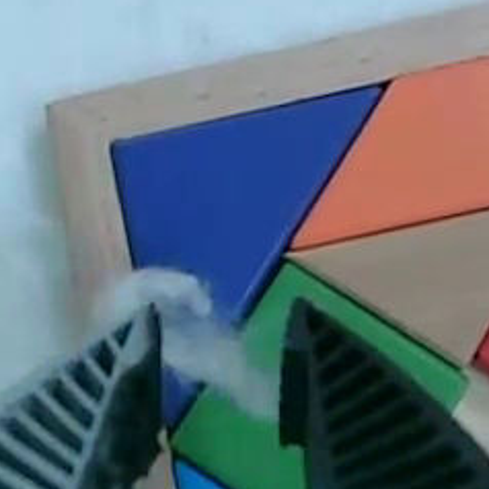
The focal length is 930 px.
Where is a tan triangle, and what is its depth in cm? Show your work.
Position in the image: (440, 278)
Edge pixels: (425, 225), (455, 360)
Size in pixels = sqrt((455 - 425)^2 + (360 - 225)^2) = 138 px
True size: about 2.1 cm
Distance from the camera = focal length * true size / size in pixels = 930 * 2.1 / 138 = 14.2 cm
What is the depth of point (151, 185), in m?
0.145
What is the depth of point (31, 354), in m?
0.149
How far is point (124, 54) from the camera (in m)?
0.154
